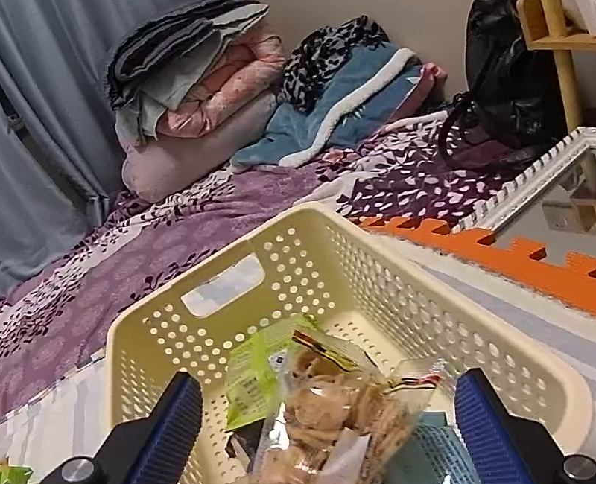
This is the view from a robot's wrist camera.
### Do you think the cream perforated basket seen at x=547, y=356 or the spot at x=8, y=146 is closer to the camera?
The cream perforated basket seen at x=547, y=356 is closer to the camera.

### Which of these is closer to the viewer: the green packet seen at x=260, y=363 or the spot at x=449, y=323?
I'd say the spot at x=449, y=323.

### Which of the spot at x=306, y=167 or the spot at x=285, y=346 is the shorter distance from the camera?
Pretty sure it's the spot at x=285, y=346.

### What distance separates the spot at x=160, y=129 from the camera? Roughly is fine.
The camera is 133 centimetres from the spot at x=160, y=129.

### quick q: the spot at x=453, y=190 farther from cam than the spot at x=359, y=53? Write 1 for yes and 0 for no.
0

